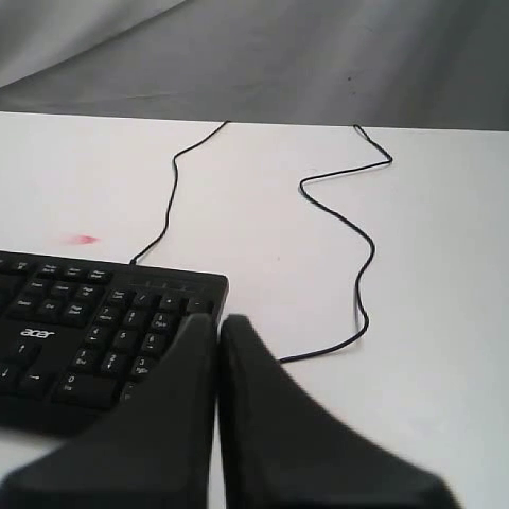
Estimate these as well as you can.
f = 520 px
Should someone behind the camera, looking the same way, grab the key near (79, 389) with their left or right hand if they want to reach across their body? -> right
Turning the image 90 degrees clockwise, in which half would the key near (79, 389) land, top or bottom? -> top
